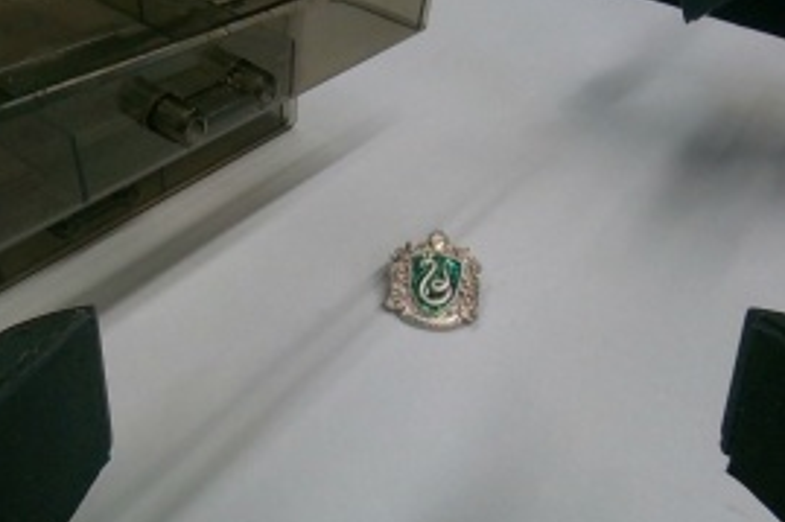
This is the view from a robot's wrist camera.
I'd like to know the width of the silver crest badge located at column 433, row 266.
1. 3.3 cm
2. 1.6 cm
1
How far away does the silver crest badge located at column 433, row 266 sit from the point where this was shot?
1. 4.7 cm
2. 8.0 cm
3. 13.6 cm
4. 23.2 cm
4
